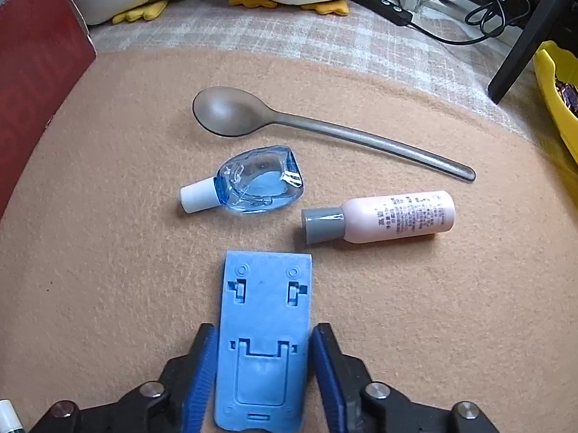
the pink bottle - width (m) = 0.019
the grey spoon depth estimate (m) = 0.150
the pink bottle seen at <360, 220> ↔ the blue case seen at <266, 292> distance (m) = 0.049
